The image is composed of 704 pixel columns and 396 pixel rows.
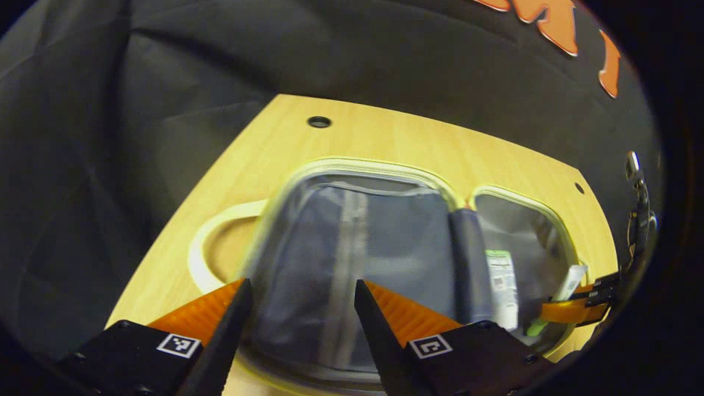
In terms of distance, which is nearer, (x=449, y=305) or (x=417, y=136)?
(x=449, y=305)

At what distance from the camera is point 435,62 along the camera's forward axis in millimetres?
420

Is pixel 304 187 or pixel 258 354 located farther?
pixel 304 187

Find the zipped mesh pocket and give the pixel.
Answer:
(350, 262)

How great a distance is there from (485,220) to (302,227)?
11.08 inches

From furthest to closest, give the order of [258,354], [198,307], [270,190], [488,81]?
[488,81], [270,190], [258,354], [198,307]

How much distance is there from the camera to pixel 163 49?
12.64 inches

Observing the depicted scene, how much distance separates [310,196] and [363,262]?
11.5 cm

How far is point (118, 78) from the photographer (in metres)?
0.297

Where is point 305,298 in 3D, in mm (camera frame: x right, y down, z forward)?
(-40, 111, 208)

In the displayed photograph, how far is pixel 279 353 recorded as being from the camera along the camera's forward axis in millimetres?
158

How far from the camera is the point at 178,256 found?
0.685 feet

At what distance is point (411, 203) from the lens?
1.049 feet

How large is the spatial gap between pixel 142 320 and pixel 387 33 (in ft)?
2.150

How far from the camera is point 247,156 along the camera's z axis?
0.346 metres

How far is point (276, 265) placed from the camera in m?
0.225

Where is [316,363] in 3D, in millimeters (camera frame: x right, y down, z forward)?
(-20, 165, 158)

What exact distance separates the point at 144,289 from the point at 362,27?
1.995ft
